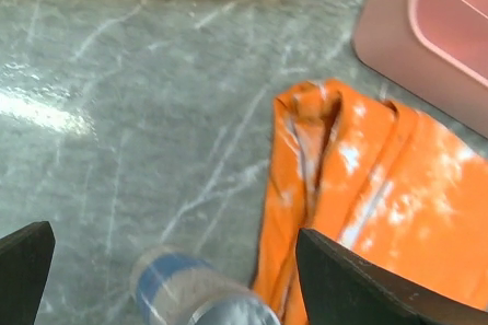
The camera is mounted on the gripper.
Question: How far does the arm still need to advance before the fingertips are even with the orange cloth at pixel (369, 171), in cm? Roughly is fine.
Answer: 15

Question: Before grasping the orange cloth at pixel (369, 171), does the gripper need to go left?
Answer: no

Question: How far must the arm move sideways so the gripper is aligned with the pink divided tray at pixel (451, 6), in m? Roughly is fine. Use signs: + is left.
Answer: -0.22

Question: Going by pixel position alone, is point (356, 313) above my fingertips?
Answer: no

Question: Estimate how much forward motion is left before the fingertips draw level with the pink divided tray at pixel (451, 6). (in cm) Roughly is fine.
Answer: 26

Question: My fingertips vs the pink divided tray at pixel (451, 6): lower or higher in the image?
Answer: lower

